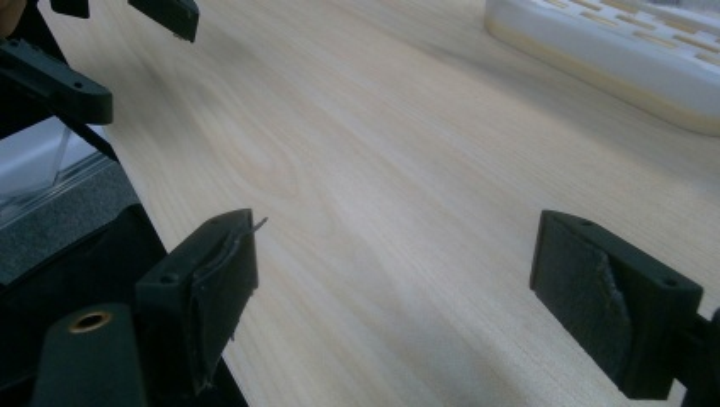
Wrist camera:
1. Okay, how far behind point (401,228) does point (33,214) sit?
about 105.0 cm
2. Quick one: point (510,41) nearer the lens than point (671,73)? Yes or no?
no
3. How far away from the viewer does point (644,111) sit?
about 18.1 cm
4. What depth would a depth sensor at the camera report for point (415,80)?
about 22.0 cm
